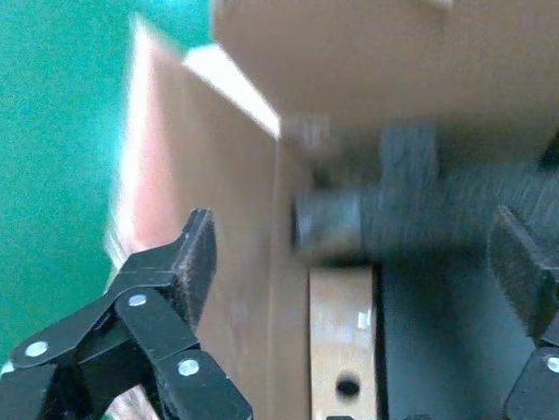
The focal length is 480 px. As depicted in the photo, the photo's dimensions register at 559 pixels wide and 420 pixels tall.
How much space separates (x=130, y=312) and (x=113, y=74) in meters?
0.384

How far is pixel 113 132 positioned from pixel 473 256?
32.1cm

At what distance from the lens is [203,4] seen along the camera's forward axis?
1.394ft

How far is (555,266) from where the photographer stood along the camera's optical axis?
11.8cm

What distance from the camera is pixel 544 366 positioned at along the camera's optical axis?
0.084m

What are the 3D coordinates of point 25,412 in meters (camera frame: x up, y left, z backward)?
(-0.035, 0.043, -0.085)

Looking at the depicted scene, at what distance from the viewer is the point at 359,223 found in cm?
26.2

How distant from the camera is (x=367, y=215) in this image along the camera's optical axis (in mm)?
261

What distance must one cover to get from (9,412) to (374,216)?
0.663ft

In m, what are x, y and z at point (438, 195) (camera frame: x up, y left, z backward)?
(0.008, -0.085, -0.247)

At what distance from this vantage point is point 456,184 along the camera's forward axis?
9.67 inches

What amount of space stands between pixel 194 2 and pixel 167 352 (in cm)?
39.8

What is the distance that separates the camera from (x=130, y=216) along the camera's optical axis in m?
0.175

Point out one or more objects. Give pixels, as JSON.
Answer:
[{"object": "cardboard box", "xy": [344, 340]}]

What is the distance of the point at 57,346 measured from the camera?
0.337ft
